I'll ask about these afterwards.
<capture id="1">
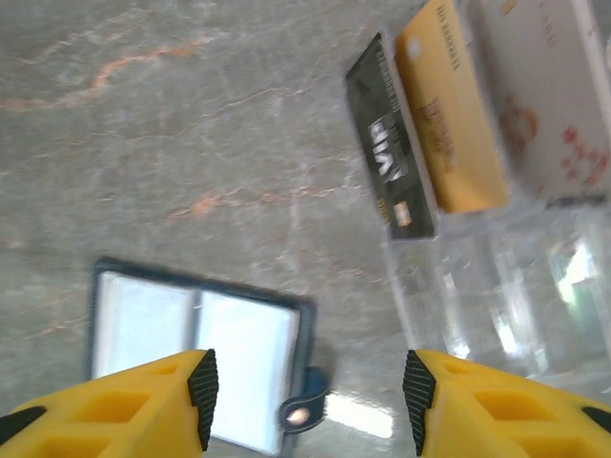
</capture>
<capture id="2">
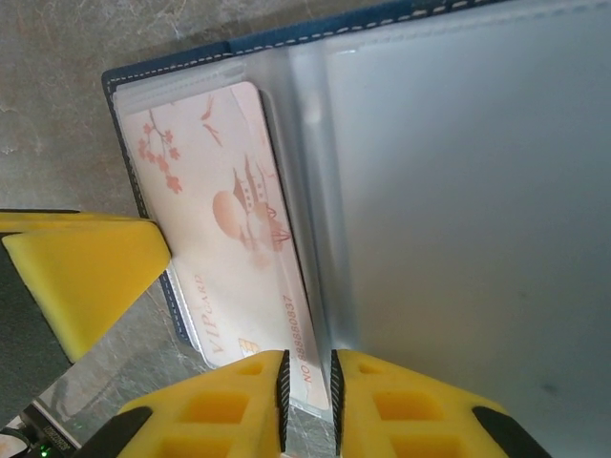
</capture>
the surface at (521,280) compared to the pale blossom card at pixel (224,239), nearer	the surface at (521,280)
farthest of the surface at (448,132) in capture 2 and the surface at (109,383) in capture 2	the surface at (109,383) in capture 2
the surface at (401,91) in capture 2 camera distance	7.1 centimeters
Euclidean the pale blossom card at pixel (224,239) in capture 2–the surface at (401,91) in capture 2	6.0 centimeters
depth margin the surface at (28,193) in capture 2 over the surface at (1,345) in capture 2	11.8 centimeters
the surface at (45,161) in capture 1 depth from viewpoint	26.6 centimeters
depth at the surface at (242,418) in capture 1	24.3 centimeters
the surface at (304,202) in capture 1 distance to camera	22.8 centimeters
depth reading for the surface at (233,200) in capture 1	23.8 centimeters
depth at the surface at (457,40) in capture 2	6.4 centimeters
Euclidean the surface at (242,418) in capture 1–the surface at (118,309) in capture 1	11.0 centimeters
